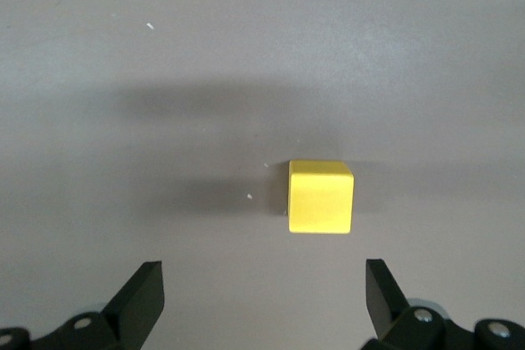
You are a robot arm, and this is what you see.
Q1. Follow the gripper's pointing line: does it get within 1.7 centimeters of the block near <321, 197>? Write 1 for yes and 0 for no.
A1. 0

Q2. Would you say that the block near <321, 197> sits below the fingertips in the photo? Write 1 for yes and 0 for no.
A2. 0

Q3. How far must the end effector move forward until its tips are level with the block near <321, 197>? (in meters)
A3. around 0.107 meters

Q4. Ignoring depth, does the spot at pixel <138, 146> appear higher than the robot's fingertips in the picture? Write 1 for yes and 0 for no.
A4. 1

